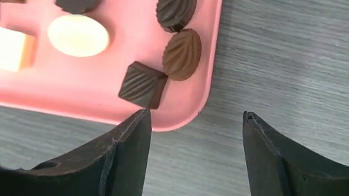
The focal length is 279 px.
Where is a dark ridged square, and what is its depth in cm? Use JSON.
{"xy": [142, 85], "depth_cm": 18.2}
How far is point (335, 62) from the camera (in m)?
0.18
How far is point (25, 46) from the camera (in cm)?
18.7
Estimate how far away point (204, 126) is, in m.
0.19
